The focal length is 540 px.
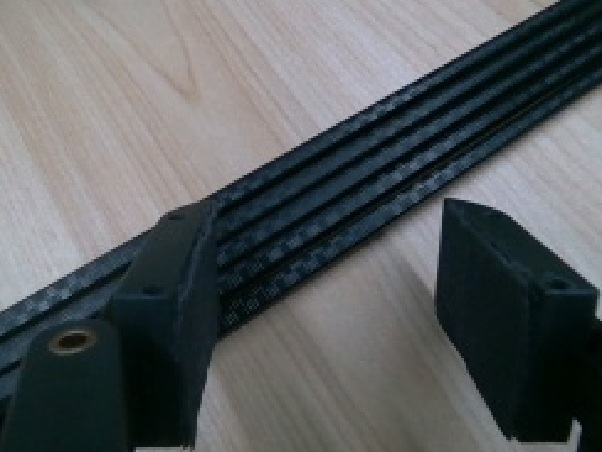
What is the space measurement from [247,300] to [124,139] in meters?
0.05

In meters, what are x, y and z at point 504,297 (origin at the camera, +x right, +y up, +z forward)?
(0.027, -0.010, 0.073)

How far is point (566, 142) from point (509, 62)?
24mm

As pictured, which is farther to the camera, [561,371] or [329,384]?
[329,384]

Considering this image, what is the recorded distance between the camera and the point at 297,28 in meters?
0.14

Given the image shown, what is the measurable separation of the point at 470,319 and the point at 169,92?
0.09 m

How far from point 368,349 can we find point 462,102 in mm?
64

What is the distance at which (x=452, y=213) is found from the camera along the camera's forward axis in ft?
0.29

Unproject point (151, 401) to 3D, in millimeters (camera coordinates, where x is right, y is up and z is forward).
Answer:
(-19, -23, 70)

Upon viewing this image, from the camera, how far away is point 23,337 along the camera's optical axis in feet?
0.36

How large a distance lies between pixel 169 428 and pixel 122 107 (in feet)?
0.29

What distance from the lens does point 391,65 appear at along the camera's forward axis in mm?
137

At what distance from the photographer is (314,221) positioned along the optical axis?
11.9cm

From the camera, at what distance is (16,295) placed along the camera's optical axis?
0.12 meters

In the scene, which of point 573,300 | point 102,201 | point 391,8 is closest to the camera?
point 573,300

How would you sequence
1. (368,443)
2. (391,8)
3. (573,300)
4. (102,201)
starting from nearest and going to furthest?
(573,300) → (368,443) → (102,201) → (391,8)

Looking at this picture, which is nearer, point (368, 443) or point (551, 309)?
point (551, 309)

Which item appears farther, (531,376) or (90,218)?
(90,218)

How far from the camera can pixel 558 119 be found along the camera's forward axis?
0.424ft

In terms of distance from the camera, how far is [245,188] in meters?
0.12

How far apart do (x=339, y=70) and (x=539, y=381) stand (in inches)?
3.61

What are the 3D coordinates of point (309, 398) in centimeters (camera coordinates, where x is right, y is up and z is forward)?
(0.2, -3.4, 10.7)

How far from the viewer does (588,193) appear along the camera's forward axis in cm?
12.1
